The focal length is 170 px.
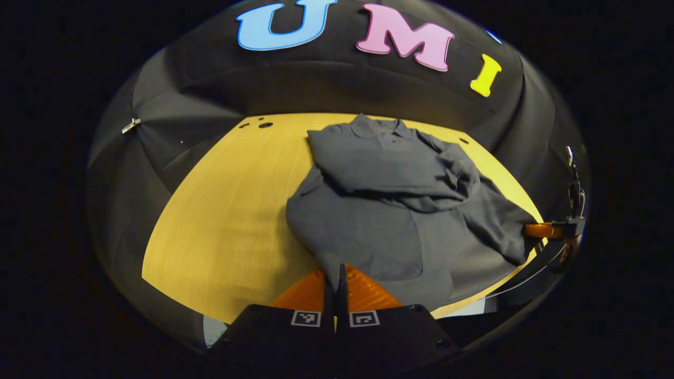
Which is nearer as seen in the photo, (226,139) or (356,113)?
(226,139)

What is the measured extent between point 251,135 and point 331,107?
12.73 inches

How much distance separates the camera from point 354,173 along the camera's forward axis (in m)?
0.317

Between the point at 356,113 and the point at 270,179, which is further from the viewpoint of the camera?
the point at 356,113

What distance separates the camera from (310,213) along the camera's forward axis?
259 mm

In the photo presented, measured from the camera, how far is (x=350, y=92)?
1.692 feet

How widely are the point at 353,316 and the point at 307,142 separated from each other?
0.455 m

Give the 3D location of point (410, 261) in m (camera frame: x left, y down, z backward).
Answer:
(-0.103, 0.107, -0.200)

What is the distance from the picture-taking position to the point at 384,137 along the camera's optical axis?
1.589 feet

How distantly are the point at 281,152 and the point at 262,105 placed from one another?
1.129 feet

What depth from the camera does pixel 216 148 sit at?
423mm

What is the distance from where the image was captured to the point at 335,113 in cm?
61.5

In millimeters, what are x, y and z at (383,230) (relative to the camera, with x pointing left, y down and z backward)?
(-71, 63, -243)

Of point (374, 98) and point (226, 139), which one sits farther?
point (374, 98)

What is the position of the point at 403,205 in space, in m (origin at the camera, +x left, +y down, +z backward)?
(-0.118, 0.023, -0.280)

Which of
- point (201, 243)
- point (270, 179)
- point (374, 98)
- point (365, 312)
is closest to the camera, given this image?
point (365, 312)

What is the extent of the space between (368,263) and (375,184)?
15.5 centimetres

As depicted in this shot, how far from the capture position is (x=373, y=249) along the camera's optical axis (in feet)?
0.708

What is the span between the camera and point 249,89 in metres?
0.447

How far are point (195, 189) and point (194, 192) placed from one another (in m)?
0.012

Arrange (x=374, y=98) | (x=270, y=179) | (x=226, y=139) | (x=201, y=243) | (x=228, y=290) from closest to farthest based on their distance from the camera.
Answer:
(x=228, y=290)
(x=201, y=243)
(x=270, y=179)
(x=226, y=139)
(x=374, y=98)

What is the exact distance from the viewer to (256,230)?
23.8 cm

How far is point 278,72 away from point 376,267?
660mm
